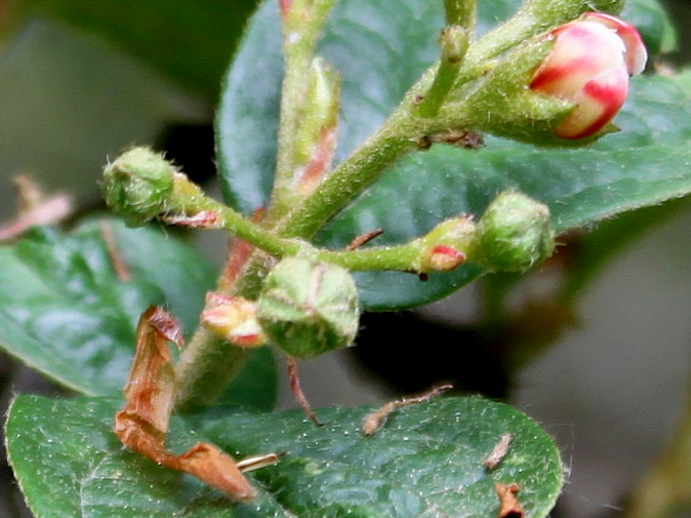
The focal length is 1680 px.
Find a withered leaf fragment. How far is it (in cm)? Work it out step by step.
Location: (159, 409)
Edge pixels: (138, 321), (235, 500)
Apparent size = √((235 − 138)² + (500 − 321)²) = 204 px
Physical size ≈ 1.1 cm
Distance = focal length × physical size ÷ apparent size = 1680 × 1.1 ÷ 204 = 9.1 cm
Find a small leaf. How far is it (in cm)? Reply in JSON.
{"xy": [466, 182], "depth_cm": 10.1}
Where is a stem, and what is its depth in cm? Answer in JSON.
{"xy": [356, 173], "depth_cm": 9.2}
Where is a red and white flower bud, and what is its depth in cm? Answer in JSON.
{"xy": [591, 71], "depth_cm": 8.6}
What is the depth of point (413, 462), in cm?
8.9
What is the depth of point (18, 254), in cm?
11.9
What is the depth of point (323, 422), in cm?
9.5
